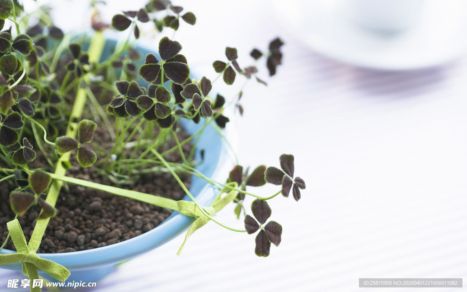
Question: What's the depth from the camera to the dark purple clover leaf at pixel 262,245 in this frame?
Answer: 32.0cm

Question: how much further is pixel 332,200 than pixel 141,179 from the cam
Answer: 7.2cm

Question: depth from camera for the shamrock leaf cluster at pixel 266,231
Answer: 32.1cm

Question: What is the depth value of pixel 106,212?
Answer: 36.1cm

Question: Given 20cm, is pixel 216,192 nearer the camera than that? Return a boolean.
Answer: false

